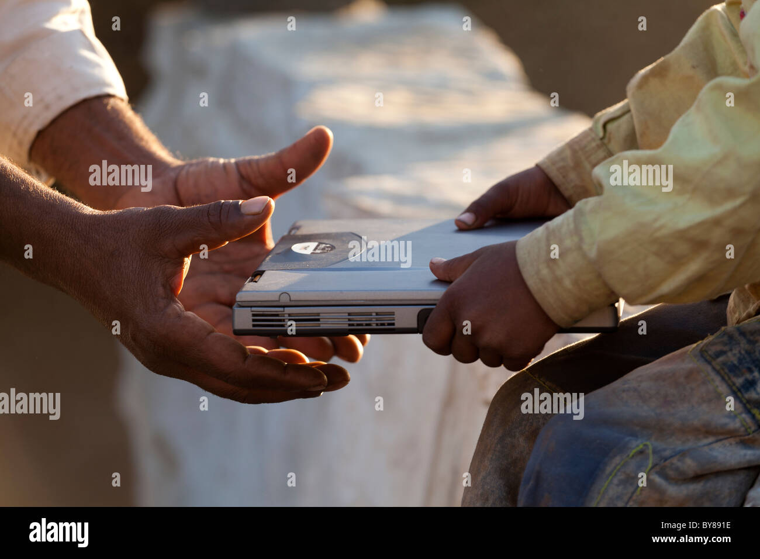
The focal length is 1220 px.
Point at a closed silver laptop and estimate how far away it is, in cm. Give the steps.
Pixel: (363, 277)
Edges: (238, 292), (618, 304)
Apparent size = sqrt((618 - 238)^2 + (304 - 292)^2) = 380 px
Physical size: about 25.5 cm
Distance from the camera = focal length * physical size / apparent size = 1220 * 25.5 / 380 = 81.9 cm
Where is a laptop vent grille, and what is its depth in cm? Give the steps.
Pixel: (322, 320)
Edges: (251, 320), (395, 320)
Apparent size = 395 - 251 = 144 px
Physical size: about 9.5 cm
Distance from the camera = focal length * physical size / apparent size = 1220 * 9.5 / 144 = 80.5 cm
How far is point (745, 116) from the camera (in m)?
0.740
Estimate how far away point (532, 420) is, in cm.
82.6
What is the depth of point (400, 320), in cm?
80.4
